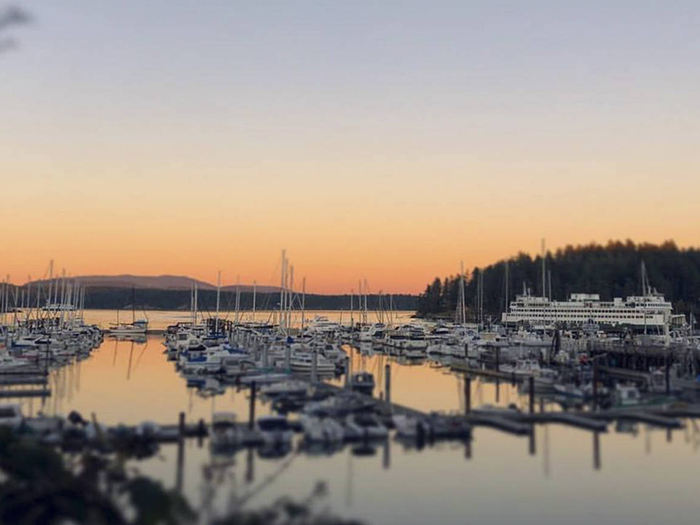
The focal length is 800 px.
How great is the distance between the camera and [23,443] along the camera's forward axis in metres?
25.8

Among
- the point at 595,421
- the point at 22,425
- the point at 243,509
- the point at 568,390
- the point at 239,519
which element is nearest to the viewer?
the point at 239,519

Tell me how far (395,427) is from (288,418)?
7113 millimetres

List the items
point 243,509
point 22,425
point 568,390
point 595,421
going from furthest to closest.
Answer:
point 568,390
point 595,421
point 22,425
point 243,509

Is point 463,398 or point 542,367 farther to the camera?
point 542,367

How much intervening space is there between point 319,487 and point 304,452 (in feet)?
40.0

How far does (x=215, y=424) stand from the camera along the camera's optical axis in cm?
3735

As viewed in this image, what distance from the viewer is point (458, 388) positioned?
63.8 metres

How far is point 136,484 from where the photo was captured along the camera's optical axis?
72.7 ft

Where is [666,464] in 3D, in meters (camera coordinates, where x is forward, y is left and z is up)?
(36.09, -14.25, -9.09)

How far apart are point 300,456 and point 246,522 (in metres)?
16.5

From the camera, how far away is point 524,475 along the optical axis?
110 ft

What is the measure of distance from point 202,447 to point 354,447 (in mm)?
6878

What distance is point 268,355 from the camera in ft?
224

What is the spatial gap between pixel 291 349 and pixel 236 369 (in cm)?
884

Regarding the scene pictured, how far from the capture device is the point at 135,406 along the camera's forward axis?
51.6 metres

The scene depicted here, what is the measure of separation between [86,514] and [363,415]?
2028cm

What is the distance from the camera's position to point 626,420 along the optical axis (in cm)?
4391

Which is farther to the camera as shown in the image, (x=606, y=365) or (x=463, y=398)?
(x=606, y=365)

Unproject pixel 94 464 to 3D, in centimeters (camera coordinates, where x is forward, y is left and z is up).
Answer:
(2653, 850, -672)

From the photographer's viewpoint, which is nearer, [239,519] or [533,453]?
[239,519]

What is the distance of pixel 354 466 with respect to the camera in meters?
33.6

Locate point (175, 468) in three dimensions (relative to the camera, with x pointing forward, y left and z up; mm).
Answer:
(31518, 6894, -8124)
